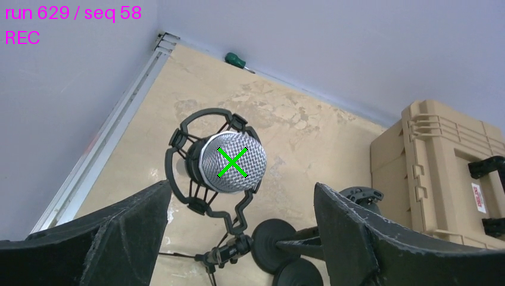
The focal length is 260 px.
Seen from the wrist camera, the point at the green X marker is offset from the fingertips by 0.009 metres left.
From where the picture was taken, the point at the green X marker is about 0.181 metres away.
